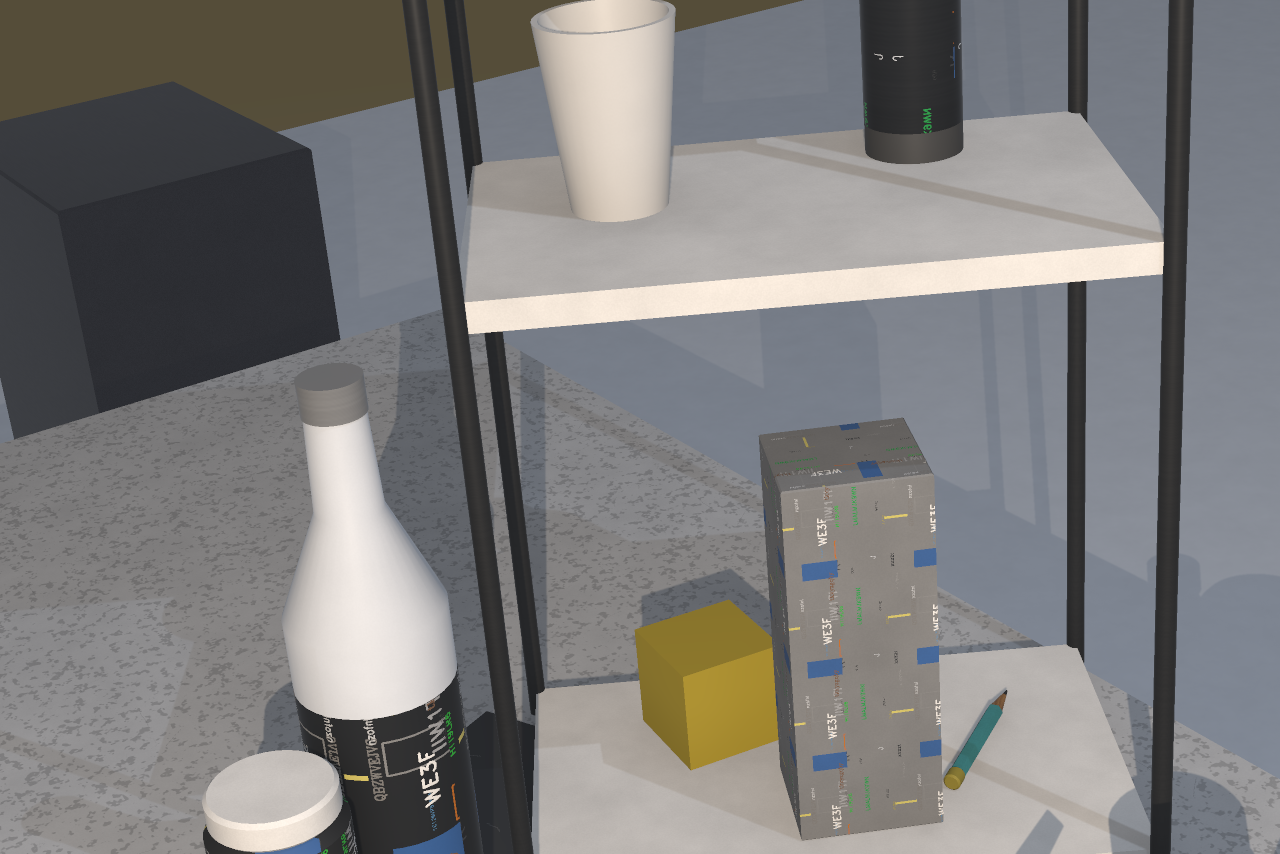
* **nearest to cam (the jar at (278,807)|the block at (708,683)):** The jar.
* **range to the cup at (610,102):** 95.9 centimetres.
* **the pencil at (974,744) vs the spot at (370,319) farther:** The spot at (370,319).
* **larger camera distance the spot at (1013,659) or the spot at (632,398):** The spot at (632,398).
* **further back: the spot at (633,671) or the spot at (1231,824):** The spot at (633,671).
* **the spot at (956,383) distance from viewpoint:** 378.7 centimetres.
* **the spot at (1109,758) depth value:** 111.3 centimetres.
